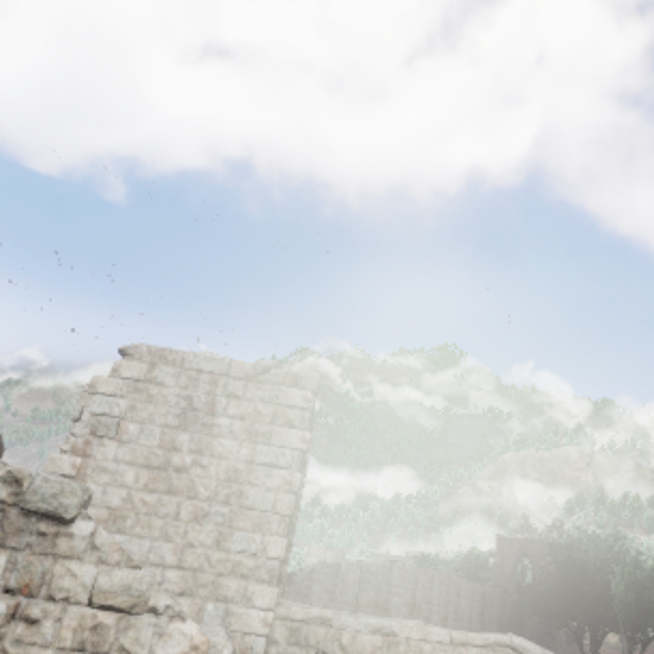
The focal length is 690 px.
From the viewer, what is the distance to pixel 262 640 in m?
13.7

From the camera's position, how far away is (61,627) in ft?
30.2

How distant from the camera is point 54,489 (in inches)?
377

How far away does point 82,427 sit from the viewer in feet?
49.0

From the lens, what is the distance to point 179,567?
46.3 feet

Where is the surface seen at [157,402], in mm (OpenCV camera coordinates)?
(-3385, 1465, 15145)

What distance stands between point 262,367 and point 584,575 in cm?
4532

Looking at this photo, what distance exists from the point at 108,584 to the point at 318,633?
672 cm

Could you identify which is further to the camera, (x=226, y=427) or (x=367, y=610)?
(x=367, y=610)

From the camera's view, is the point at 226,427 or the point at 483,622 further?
the point at 483,622

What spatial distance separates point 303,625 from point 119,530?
4.13m

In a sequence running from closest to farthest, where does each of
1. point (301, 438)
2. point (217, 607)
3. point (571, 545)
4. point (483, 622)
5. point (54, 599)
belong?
1. point (54, 599)
2. point (217, 607)
3. point (301, 438)
4. point (483, 622)
5. point (571, 545)

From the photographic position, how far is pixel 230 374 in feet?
50.4

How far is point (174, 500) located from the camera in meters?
14.5

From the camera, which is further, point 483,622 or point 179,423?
point 483,622

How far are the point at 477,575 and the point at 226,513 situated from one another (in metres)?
71.1

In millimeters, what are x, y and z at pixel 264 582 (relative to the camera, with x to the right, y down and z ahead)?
(-1047, 4773, 14063)

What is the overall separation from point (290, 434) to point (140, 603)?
589 centimetres

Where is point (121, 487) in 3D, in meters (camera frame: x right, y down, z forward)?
(-3.89, 3.04, 14.58)

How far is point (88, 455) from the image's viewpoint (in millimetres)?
14766

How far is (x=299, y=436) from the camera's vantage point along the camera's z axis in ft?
49.0

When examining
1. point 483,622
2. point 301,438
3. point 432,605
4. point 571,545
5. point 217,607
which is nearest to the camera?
point 217,607

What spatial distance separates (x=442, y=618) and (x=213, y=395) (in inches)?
1171
